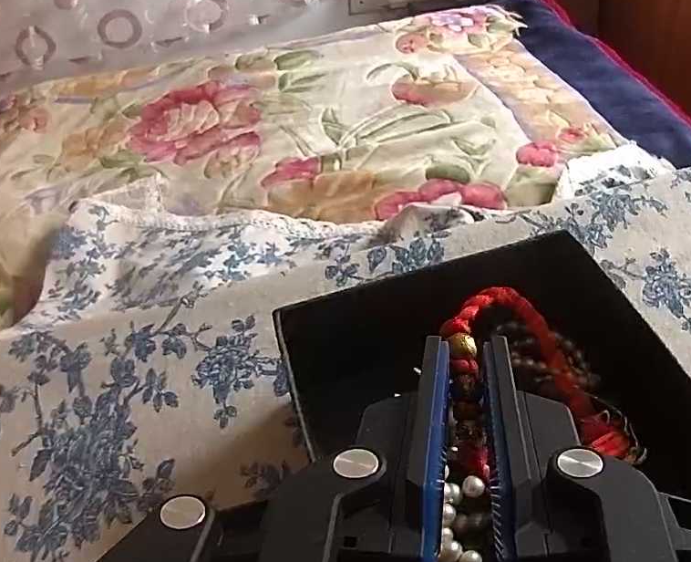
### Work out how far the pink-flowered quilt at pixel (286, 133) is from the black open box at pixel (660, 370). Give it in mm. A rough figure will do.
860 millimetres

### What's the length of the vector from pixel (209, 20) to pixel (118, 183) in mm? A rough figure will do.
1159 millimetres

### How far from the camera would you say the pink-flowered quilt at pixel (286, 133) is in mm? A rough figure will do.
958 millimetres

### Give me the depth of the black open box at pixel (660, 370). Give it in mm. A rough figure will do.
178 millimetres

### Say the depth of pixel (36, 108). Give it in mm. A rough figure will do.
1076 millimetres

### I'd like the distance from the camera to pixel (514, 19). Give it in mm. A rough figure will do.
1207 millimetres

### Which is closest to the camera between pixel (118, 183) and pixel (527, 500)?
pixel (527, 500)

